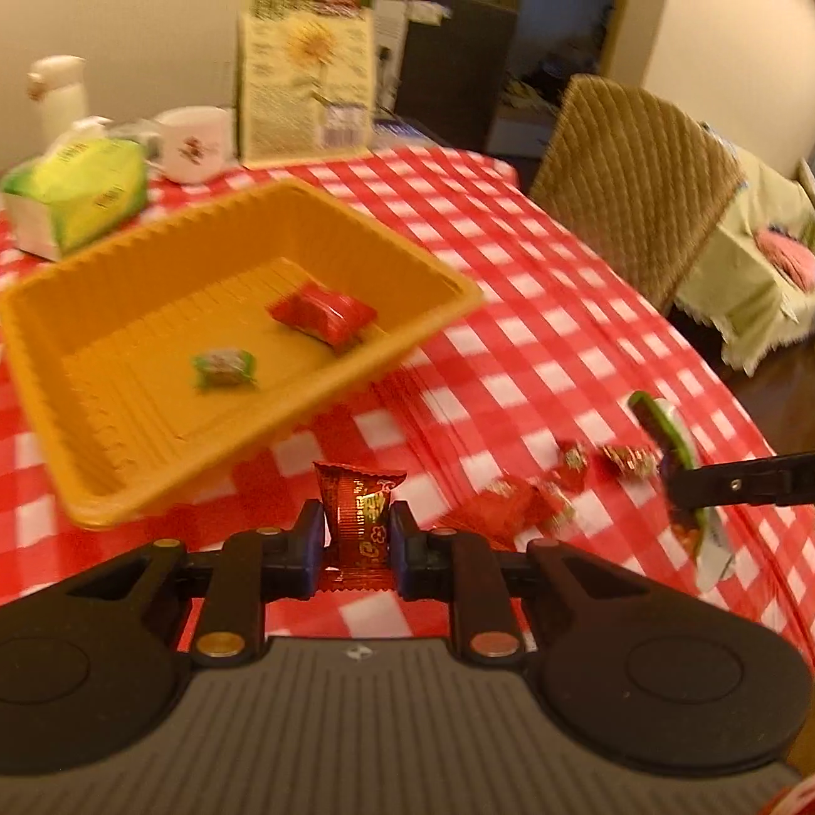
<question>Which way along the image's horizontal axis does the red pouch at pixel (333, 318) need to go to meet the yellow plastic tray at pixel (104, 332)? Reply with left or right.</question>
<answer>left</answer>
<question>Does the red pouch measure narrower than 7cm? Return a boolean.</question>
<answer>true</answer>
